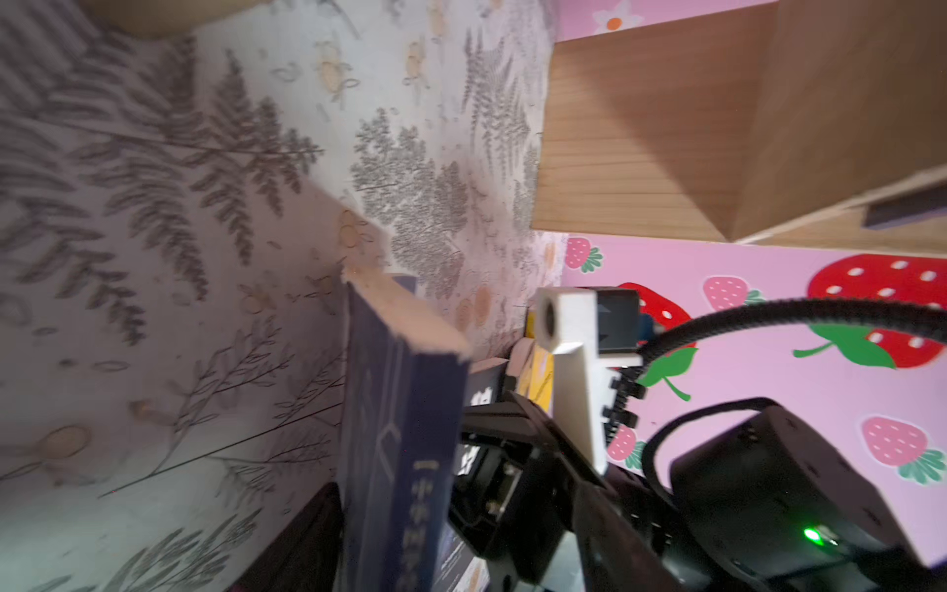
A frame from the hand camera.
Does the navy book near x=382, y=553 lie on the left-hand or right-hand side of the gripper? Tell me briefly.

To line up with the navy book near x=382, y=553, the gripper must shift left.

